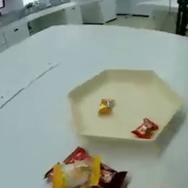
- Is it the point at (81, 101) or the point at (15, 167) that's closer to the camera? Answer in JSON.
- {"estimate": "point at (15, 167)"}
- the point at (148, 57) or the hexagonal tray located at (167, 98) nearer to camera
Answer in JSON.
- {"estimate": "hexagonal tray located at (167, 98)"}
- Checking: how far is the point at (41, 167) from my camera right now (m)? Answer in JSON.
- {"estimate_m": 0.244}
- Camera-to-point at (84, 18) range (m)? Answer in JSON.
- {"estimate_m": 4.280}
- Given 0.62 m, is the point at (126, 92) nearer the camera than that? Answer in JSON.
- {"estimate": true}
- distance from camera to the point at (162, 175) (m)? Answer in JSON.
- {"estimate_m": 0.197}
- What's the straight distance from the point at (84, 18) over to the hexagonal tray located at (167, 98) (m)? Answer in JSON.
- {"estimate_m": 4.527}
